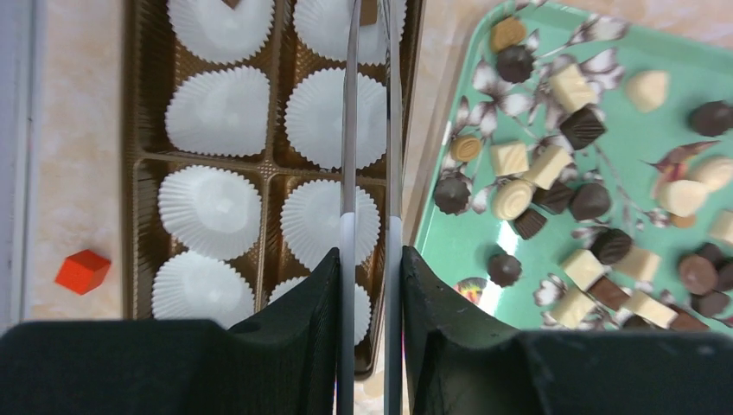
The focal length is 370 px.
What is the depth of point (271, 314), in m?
0.082
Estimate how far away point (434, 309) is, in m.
0.085
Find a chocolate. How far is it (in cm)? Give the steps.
Pixel: (591, 198)
Endpoints: (569, 205), (609, 197)
Size in pixels = sqrt((609 - 569)**2 + (205 - 197)**2) = 41 px
Real size ~ 3.3 cm
Distance = focal length * real size / size in pixels = 370 * 3.3 / 41 = 29.8 cm
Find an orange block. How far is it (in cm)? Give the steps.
Pixel: (85, 267)
Endpoints: (73, 290), (93, 252)
Size in pixels = sqrt((93 - 73)**2 + (290 - 252)**2) = 43 px
Real size ~ 3.4 cm
Distance = focal length * real size / size in pixels = 370 * 3.4 / 43 = 29.3 cm
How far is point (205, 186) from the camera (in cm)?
31.7
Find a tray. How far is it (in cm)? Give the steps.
Pixel: (161, 64)
Endpoints: (126, 157), (307, 161)
Size in pixels = sqrt((307 - 126)**2 + (161 - 157)**2) = 181 px
Real size ~ 12.8 cm
Distance = focal length * real size / size in pixels = 370 * 12.8 / 181 = 26.2 cm
